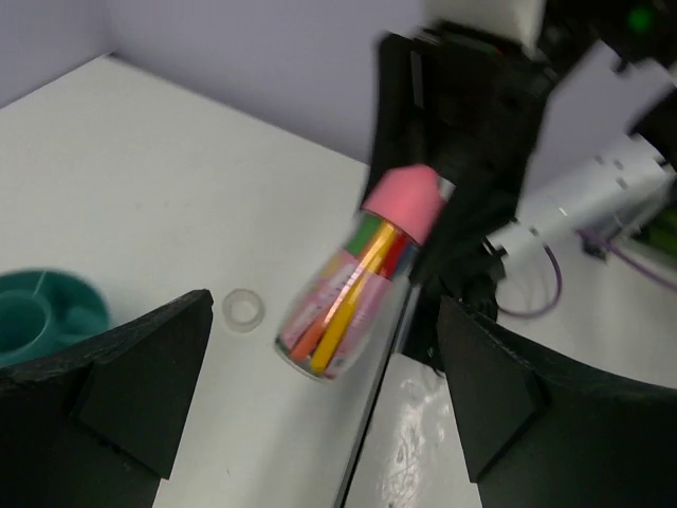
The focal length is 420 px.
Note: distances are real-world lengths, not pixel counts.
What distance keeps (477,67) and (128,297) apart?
46.2cm

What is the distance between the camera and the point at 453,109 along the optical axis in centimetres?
22.2

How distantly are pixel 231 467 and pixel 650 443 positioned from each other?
435 millimetres

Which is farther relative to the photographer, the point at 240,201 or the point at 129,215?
the point at 240,201

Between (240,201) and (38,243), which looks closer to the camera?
(38,243)

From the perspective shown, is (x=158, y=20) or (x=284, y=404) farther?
(x=158, y=20)

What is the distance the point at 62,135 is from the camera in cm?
63.2

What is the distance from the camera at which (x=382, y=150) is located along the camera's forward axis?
23.7cm

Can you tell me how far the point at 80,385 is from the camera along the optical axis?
76mm

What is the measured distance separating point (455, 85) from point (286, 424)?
380mm

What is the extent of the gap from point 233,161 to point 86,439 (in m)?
0.65

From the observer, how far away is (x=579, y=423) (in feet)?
0.20

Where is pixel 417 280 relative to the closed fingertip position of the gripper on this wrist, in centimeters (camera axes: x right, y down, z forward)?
(5.0, -0.4, 8.3)

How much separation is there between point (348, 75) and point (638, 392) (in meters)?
0.73

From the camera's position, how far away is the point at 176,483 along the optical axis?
0.40 metres

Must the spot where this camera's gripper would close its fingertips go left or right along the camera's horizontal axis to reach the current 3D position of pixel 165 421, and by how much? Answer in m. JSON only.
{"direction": "left", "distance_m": 0.041}

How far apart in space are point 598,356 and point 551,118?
36.9cm

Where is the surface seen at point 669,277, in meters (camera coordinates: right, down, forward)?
(0.603, 0.036, 0.749)

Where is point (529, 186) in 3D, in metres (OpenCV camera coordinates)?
(0.342, -0.127, 0.741)

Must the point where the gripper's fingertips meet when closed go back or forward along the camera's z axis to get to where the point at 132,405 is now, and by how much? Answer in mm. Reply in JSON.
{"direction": "back", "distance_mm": 54}

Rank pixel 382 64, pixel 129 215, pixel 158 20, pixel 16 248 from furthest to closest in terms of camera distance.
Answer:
pixel 158 20
pixel 129 215
pixel 16 248
pixel 382 64

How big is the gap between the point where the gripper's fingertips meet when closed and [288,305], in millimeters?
400

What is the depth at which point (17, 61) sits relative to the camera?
663 mm

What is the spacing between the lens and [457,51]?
7.82 inches

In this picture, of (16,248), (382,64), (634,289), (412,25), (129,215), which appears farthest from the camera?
(634,289)

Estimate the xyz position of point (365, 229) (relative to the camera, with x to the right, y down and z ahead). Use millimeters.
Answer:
(15, -16, 228)

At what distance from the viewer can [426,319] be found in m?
0.57
